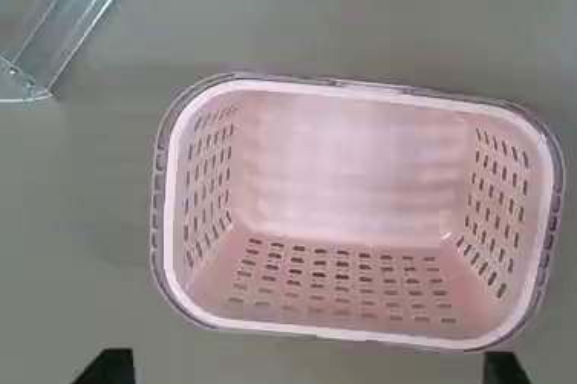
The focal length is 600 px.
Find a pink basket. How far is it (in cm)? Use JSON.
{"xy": [357, 208], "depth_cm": 61.3}
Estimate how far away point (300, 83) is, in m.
0.424
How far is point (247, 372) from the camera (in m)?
0.657
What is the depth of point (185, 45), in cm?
58.1
